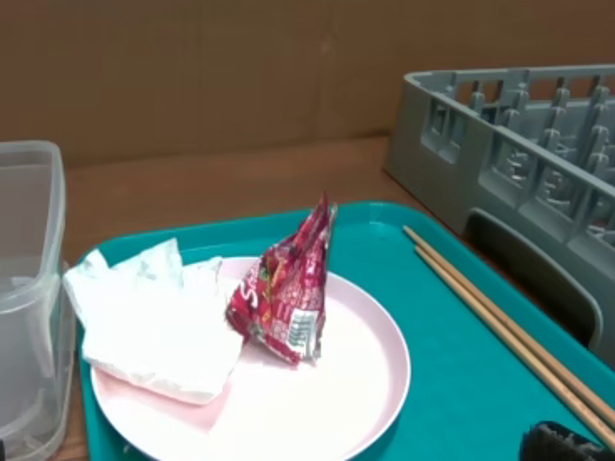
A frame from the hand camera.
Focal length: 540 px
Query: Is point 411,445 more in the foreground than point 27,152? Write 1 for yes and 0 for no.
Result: 1
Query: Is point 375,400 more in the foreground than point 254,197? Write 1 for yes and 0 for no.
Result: 1
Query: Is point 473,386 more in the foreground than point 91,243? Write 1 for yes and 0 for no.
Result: 1
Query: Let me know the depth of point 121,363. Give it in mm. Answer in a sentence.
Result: The camera is separated from point 121,363 by 287 millimetres.
